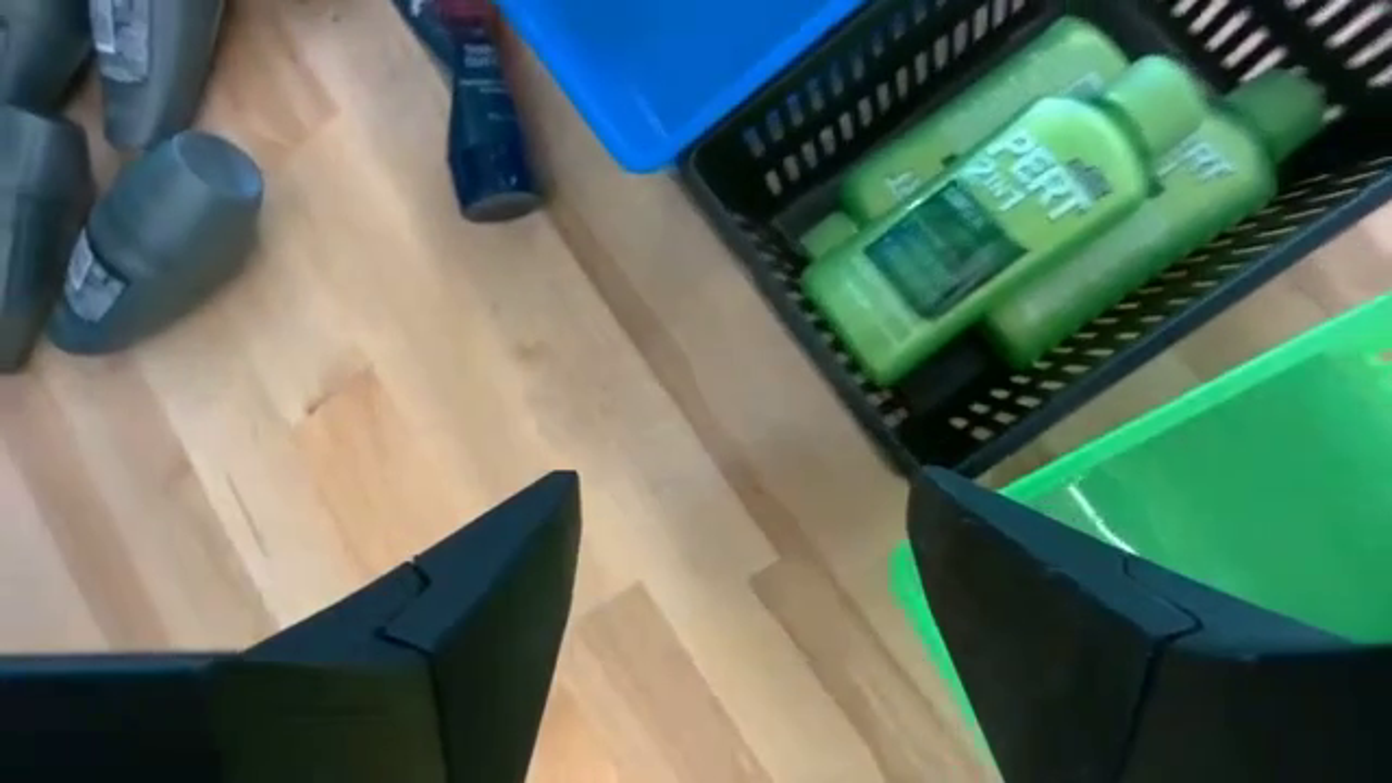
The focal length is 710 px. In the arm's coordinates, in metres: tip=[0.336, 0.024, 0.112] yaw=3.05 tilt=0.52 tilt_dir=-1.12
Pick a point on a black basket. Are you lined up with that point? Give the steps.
Black basket: pixel (916, 33)
Where the gripper would land: (834, 477)
Offset right in the picture ≈ 0.028 m
Offset up in the picture ≈ 0.123 m
Picture right, in the arm's axes = (cos(yaw), sin(yaw)) = (cos(3.05), sin(3.05)) = (-0.996, 0.091)
Picture up, in the arm's axes = (-sin(yaw), cos(yaw)) = (-0.091, -0.996)
Move = offset right · picture right + offset up · picture up = 0.028 · (-0.996, 0.091) + 0.123 · (-0.091, -0.996) = (-0.039, -0.120) m
Target = tip + move = (0.336, 0.024) + (-0.039, -0.120) = (0.297, -0.096) m
Distance to move = √((-0.039)² + (-0.120)²) = 0.126 m
Lined up (within 0.02 m)? 0.126 ≥ 0.02, so no
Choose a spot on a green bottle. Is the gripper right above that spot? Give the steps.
Green bottle: pixel (1051, 183)
Where the gripper would land: (834, 477)
Offset right in the picture ≈ 0.056 m
Offset up in the picture ≈ 0.070 m
Picture right, in the arm's axes = (cos(yaw), sin(yaw)) = (cos(3.05), sin(3.05)) = (-0.996, 0.091)
Picture up, in the arm's axes = (-sin(yaw), cos(yaw)) = (-0.091, -0.996)
Move = offset right · picture right + offset up · picture up = 0.056 · (-0.996, 0.091) + 0.070 · (-0.091, -0.996) = (-0.062, -0.065) m
Target = tip + move = (0.336, 0.024) + (-0.062, -0.065) = (0.274, -0.041) m
Distance to move = √((-0.062)² + (-0.065)²) = 0.090 m
Lined up (within 0.02 m)? 0.090 ≥ 0.02, so no
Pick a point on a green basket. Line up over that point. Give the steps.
Green basket: pixel (1234, 488)
Where the gripper would land: (834, 477)
Offset right in the picture ≈ 0.111 m
Offset up in the picture ≈ -0.002 m
Picture right, in the arm's axes = (cos(yaw), sin(yaw)) = (cos(3.05), sin(3.05)) = (-0.996, 0.091)
Picture up, in the arm's axes = (-sin(yaw), cos(yaw)) = (-0.091, -0.996)
Move = offset right · picture right + offset up · picture up = 0.111 · (-0.996, 0.091) + (-0.002) · (-0.091, -0.996) = (-0.110, 0.012) m
Target = tip + move = (0.336, 0.024) + (-0.110, 0.012) = (0.226, 0.036) m
Distance to move = √((-0.110)² + 0.012²) = 0.111 m
Already lined up (within 0.02 m)? 0.111 ≥ 0.02, so no
